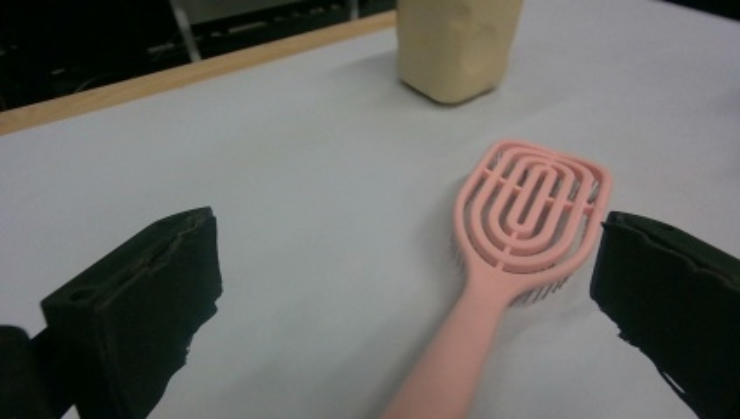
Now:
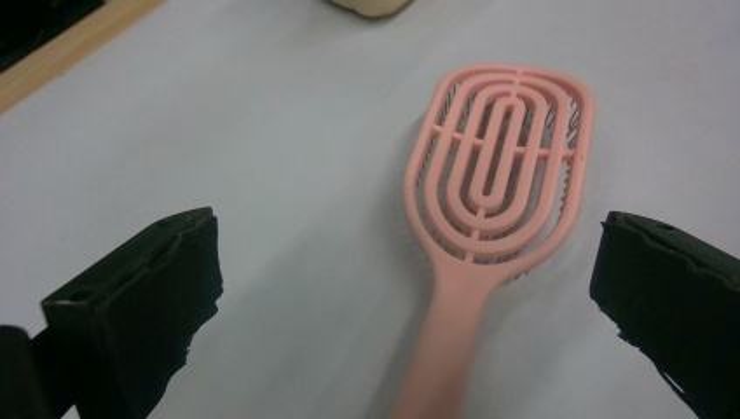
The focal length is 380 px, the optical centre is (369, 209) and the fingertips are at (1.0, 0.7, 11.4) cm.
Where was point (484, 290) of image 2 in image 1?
[508, 292]
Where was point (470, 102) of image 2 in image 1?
[513, 163]
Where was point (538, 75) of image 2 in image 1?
[569, 158]
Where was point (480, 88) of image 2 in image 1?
[522, 156]
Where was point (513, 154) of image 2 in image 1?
[545, 201]
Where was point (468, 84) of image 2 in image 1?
[513, 151]
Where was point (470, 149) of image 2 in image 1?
[510, 192]
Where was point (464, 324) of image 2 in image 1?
[487, 318]
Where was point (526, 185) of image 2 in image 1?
[553, 222]
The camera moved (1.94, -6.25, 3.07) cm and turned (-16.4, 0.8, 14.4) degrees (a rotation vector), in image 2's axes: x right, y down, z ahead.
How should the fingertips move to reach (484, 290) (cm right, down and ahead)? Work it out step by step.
Same point in image 1: (508, 292)
Lens distortion: small
Corrected for the turn = (508, 292) rotated by (16.4, -0.8, -14.4) degrees = (503, 147)
Disparity in y = 147 - 290 = -143 px
Pixels from centre = 147 - 209 = -62 px
Depth = (focal length × move down - pixels from centre × move ahead) / disparity = (380 × (-6.25) - (-62) × 3.07) / (-143) = (-2375 - (-190.34)) / (-143) = -2184.66 / (-143) = 15.3 cm
Right of the camera = (x - centre x) × depth / focal length = (484 - 369) × 15.3 / 380 = 4.6 cm
Down from the camera = (y - centre y) × depth / focal length = (290 - 209) × 15.3 / 380 = 3.3 cm
From the fingertips = (right, down, depth) - fingertips = (4.6, 3.3, 15.3) - (1.0, 0.7, 11.4) = (3.6, 2.6, 3.9) cm
Between the fingers? no
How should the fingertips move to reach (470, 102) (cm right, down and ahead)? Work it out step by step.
Same point in image 1: (513, 163)
Lens distortion: small
Corrected for the turn = (513, 163) rotated by (16.4, -0.8, -14.4) degrees = (489, 9)
Disparity in y = 9 - 102 = -93 px
Pixels from centre = 9 - 209 = -200 px
Depth = (focal length × move down - pixels from centre × move ahead) / disparity = (380 × (-6.25) - (-200) × 3.07) / (-93) = (-2375 - (-614)) / (-93) = -1761 / (-93) = 18.9 cm
Right of the camera = (x - centre x) × depth / focal length = (470 - 369) × 18.9 / 380 = 5.0 cm
Down from the camera = (y - centre y) × depth / focal length = (102 - 209) × 18.9 / 380 = -5.3 cm
From the fingertips = (right, down, depth) - fingertips = (5.0, -5.3, 18.9) - (1.0, 0.7, 11.4) = (4.0, -6.0, 7.5) cm
Between the fingers? no
